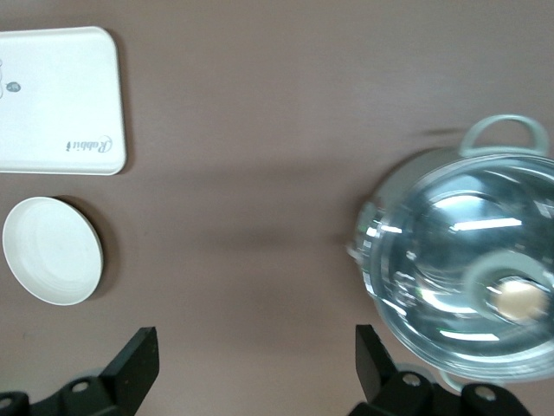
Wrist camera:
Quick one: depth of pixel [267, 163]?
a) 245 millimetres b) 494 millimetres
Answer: b
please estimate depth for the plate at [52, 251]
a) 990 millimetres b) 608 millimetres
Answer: b
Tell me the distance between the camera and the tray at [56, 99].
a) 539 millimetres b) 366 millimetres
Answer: a
